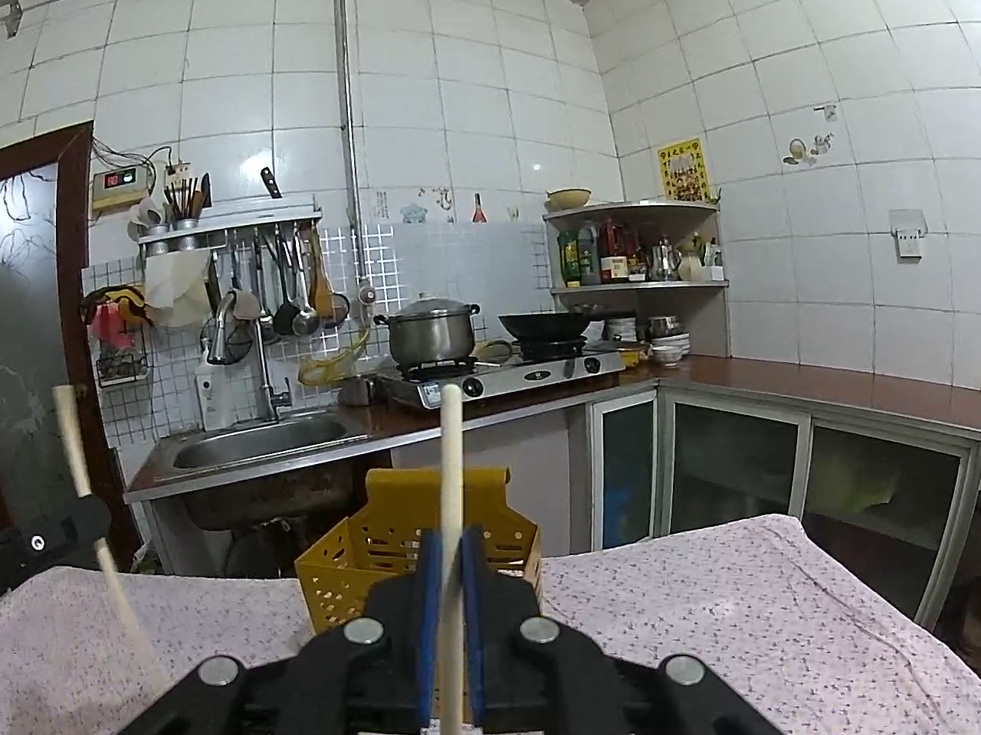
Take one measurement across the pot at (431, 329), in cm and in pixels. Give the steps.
Physical size ≈ 17.5 cm
Opposite edges: (424, 299), (432, 362)
Apparent size = √((432 - 424)² + (362 - 299)²) = 64 px
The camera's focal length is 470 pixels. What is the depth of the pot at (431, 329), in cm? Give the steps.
Distance from the camera = focal length × physical size / apparent size = 470 × 17.5 / 64 = 128.5 cm
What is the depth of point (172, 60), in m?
1.09
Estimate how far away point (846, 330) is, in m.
1.19
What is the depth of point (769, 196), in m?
1.33
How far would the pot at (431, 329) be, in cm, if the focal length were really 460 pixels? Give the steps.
Distance from the camera = focal length × physical size / apparent size = 460 × 17.5 / 64 = 125.8 cm
